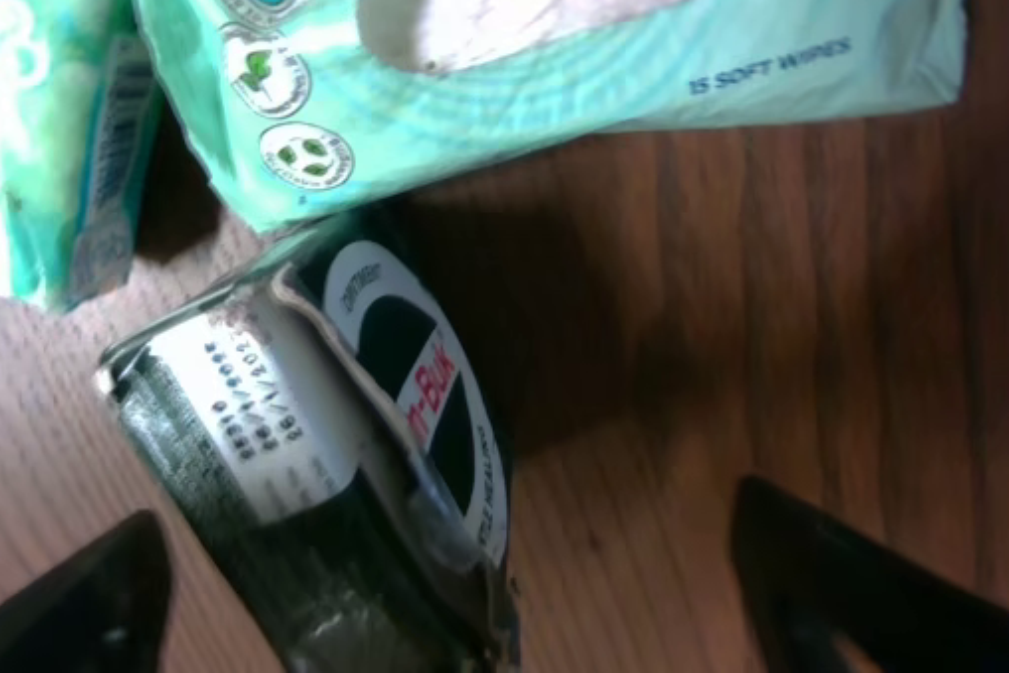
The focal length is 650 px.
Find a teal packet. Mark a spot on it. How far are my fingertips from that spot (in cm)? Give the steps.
Where the fingertips would meet: pixel (427, 549), depth ≈ 9.5 cm
Teal packet: pixel (366, 76), depth ≈ 8.4 cm
Forward = object depth − fingertip depth = 8.4 − 9.5 = -1.1 cm
Right of the fingertips ≈ -0.8 cm
Down from the fingertips ≈ -6.6 cm
Straight-line distance = √(forward² + right² + down²) = √((-1.1)² + (-0.8)² + (-6.6)²) = 6.7 cm
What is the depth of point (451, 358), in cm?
11.4
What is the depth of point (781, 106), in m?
0.086
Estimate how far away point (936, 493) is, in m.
0.134
